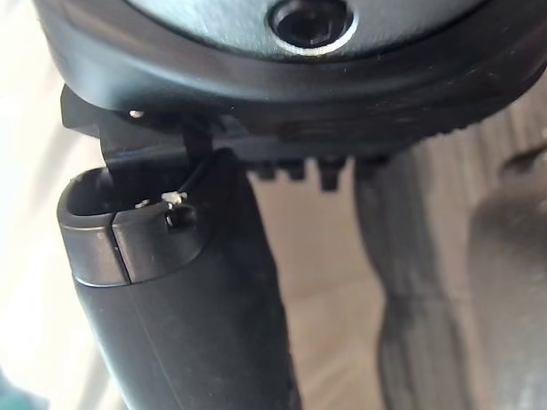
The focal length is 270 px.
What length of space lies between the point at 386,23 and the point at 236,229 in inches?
1.94

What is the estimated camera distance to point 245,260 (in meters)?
0.065

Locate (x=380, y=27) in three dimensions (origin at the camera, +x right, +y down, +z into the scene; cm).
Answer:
(1.8, -2.9, 4.3)

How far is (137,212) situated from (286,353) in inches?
2.29

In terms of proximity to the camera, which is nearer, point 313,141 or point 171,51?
point 171,51

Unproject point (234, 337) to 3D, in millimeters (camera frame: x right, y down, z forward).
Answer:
(-9, 32, 64)

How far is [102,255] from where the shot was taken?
5.3 cm

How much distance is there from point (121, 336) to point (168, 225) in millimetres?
28

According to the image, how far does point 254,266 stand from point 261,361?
2.5cm

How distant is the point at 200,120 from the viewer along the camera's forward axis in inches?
2.45

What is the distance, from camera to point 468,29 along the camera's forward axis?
0.144 feet

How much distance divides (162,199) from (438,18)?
5.9 centimetres

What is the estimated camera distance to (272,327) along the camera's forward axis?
0.072 m

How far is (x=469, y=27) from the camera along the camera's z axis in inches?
1.72

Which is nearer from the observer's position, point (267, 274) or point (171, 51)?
point (171, 51)

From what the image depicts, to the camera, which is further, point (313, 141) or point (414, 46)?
point (313, 141)

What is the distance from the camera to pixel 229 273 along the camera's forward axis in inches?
2.43

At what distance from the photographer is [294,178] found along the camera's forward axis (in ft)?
0.362

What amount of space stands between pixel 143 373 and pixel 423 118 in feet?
0.286

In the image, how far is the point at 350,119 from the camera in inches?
2.41

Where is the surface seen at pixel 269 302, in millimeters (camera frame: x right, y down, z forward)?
(-1, 26, 72)
